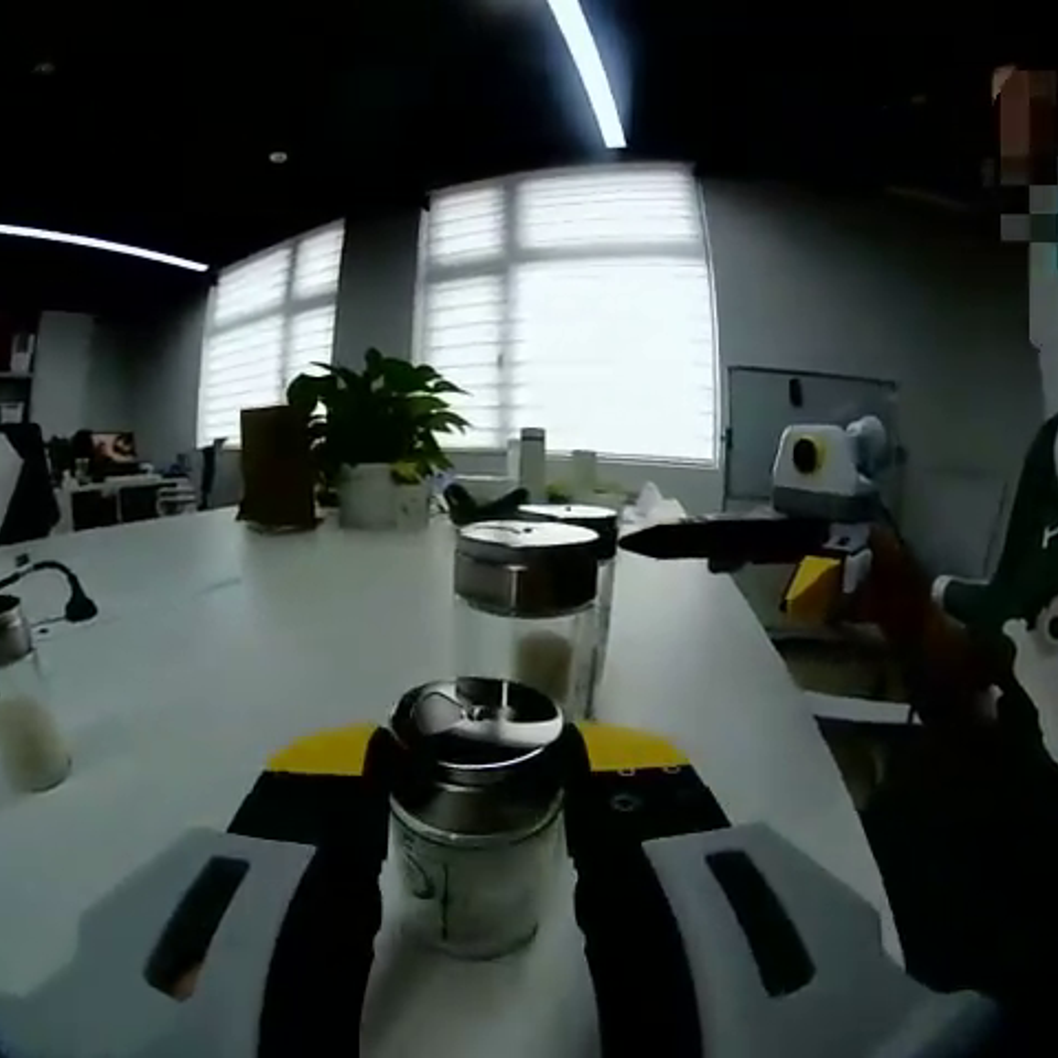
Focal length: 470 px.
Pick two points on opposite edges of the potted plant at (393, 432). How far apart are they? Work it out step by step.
True size ≈ 29.3 cm
Edge pixels: (316, 464), (448, 410)
Size in pixels = √((448 - 316)² + (464 - 410)²) = 143 px
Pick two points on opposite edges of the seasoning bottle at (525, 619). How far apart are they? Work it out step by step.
True size ≈ 4.9 cm
Edge pixels: (457, 619), (591, 619)
Size in pixels = 591 - 457 = 134 px
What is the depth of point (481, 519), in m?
0.890
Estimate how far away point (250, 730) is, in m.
0.217
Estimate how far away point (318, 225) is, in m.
2.785
